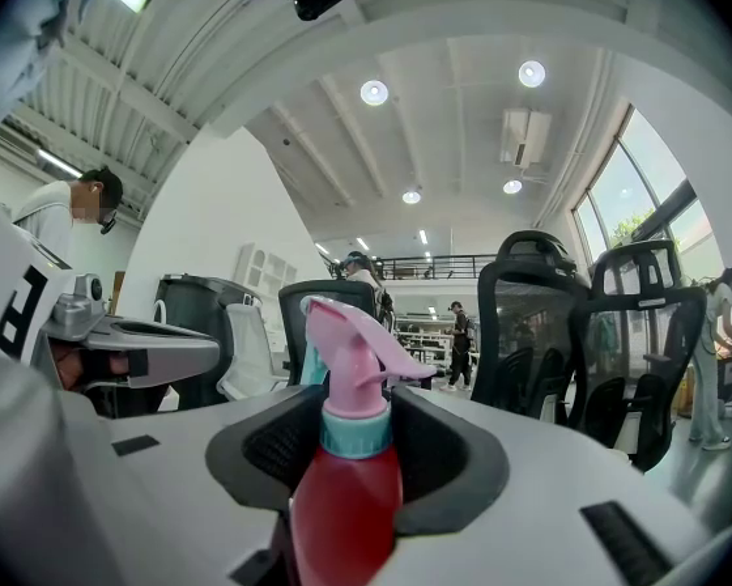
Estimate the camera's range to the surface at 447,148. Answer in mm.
3886

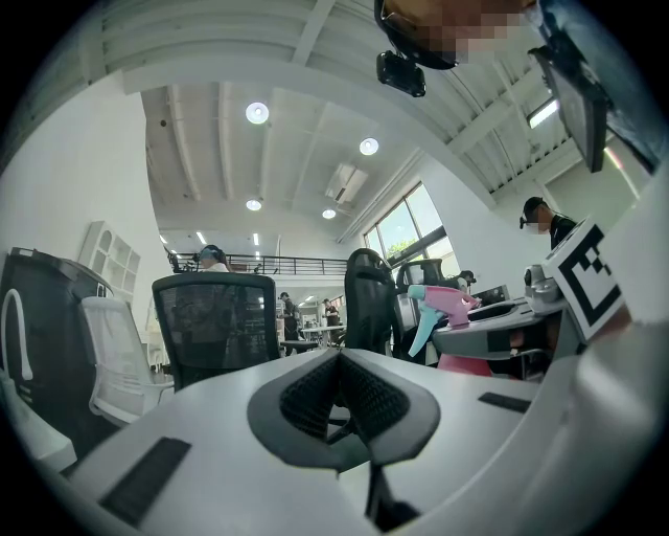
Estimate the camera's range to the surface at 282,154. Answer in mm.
3815

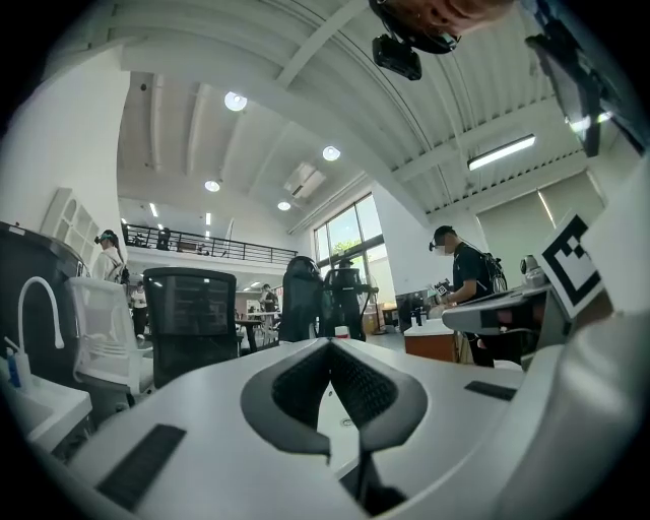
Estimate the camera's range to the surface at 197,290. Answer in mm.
591

